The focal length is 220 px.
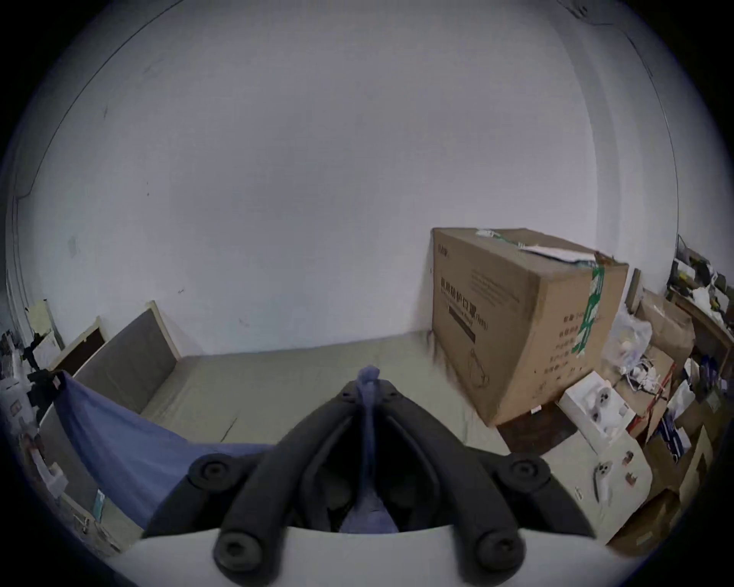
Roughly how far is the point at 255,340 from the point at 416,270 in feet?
2.804

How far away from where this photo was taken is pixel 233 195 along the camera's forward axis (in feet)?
2.397

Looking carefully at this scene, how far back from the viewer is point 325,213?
0.798 metres

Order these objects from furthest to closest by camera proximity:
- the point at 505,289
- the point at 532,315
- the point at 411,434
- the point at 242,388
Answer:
the point at 242,388
the point at 505,289
the point at 532,315
the point at 411,434

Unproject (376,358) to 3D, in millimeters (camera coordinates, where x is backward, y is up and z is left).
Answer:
(-907, -277, -41)

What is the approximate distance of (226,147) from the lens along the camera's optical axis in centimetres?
64.0

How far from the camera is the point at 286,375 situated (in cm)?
84.3

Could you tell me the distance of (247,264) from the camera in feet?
2.791

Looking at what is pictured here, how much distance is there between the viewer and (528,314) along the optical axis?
37.9 cm

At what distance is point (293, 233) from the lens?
81.8 cm

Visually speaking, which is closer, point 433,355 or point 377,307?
point 433,355

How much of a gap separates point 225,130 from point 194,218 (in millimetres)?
411

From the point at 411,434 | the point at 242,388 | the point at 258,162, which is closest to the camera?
the point at 411,434

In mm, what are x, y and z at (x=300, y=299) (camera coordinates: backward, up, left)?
(-929, -26, 292)

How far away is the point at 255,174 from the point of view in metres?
0.709

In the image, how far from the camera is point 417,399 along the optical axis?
67.6 cm

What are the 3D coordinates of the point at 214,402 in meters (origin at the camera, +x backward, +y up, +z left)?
(-0.677, -0.451, 0.630)

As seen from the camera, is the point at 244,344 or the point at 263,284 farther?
the point at 244,344

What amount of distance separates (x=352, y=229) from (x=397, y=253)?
0.207m

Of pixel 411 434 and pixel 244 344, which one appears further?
pixel 244 344

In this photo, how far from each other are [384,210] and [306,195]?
31.2 centimetres

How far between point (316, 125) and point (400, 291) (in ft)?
2.536

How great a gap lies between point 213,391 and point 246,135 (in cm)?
109.3
